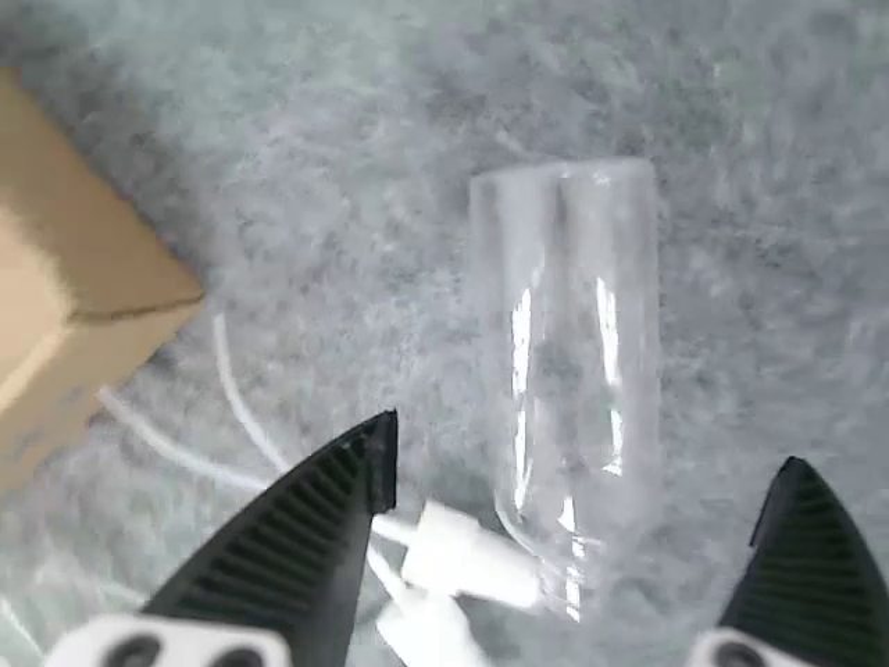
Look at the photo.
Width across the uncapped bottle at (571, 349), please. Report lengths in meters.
0.049 m

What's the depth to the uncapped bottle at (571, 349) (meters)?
0.176 m

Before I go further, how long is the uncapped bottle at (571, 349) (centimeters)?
13.2 cm

